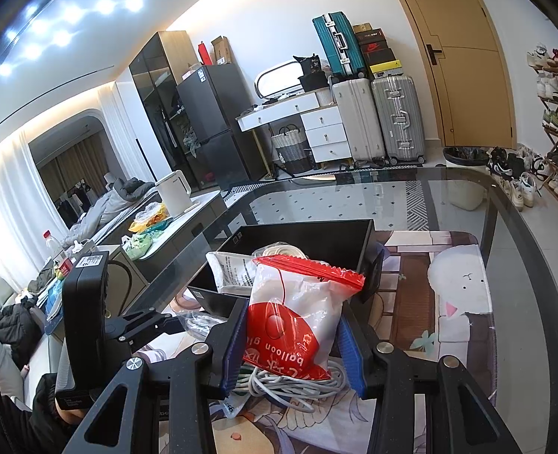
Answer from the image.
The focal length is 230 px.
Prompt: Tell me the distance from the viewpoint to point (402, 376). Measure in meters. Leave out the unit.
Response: 0.05

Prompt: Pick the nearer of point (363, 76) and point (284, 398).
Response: point (284, 398)

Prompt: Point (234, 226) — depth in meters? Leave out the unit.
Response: 0.53

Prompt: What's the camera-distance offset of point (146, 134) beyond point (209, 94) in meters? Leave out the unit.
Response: 0.81

